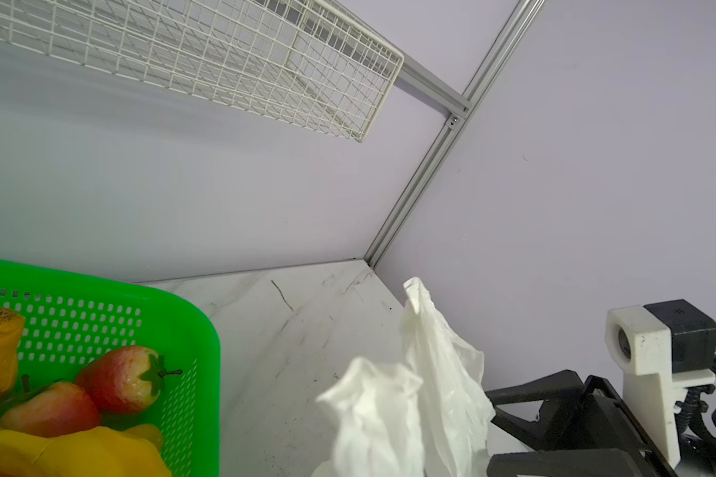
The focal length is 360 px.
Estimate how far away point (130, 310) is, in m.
0.352
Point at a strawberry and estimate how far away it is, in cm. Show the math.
Position in the image: (123, 380)
Endpoints: (107, 352), (152, 404)
Apparent size = √((152 − 107)² + (404 − 352)²) = 69 px
Real size ≈ 6.0 cm
Depth = focal length × real size ÷ apparent size = 360 × 6.0 ÷ 69 = 31.3 cm
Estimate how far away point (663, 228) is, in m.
0.598
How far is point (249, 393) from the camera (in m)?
0.451
